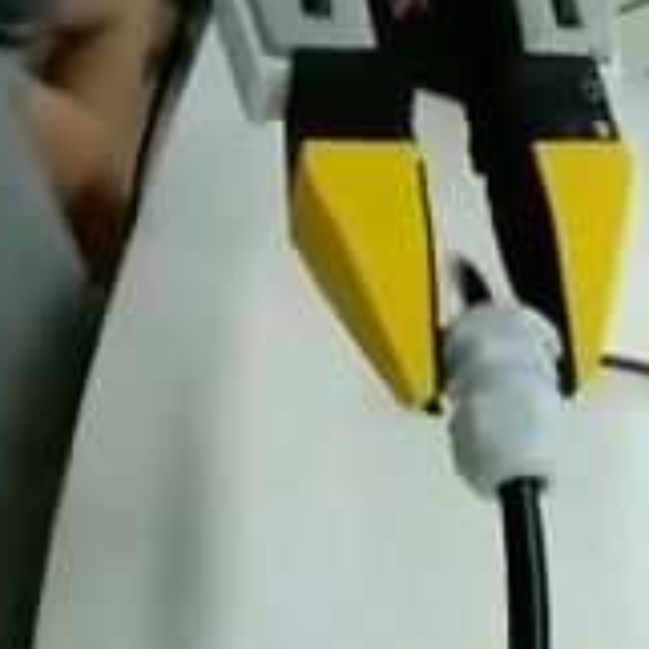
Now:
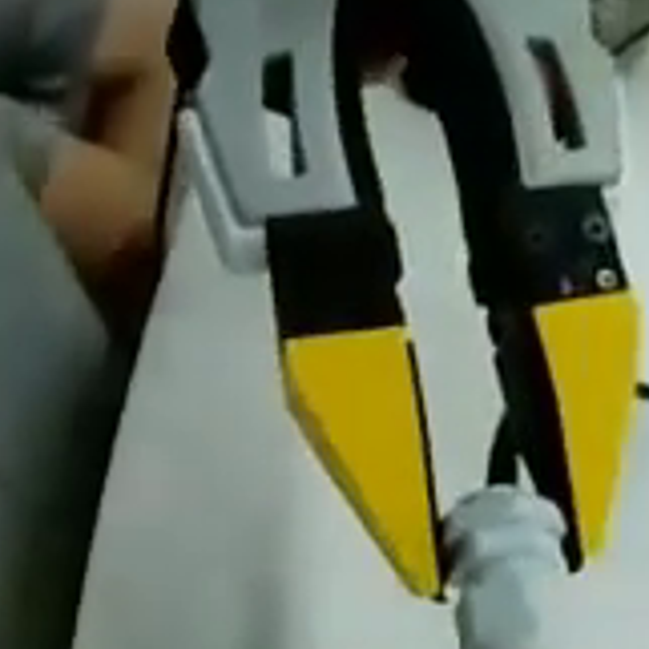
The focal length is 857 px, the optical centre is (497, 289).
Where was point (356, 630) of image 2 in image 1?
[310, 555]
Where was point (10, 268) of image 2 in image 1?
out of view
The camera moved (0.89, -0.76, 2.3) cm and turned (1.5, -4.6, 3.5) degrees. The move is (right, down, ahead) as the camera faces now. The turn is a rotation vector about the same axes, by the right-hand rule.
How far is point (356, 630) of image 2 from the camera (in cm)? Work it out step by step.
Same point in image 1: (310, 555)
Lens distortion: too large to triangulate
Depth ≈ 24.6 cm
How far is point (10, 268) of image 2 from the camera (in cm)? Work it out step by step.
Same point in image 1: out of view, so can't triangulate
Depth ≈ 25.2 cm
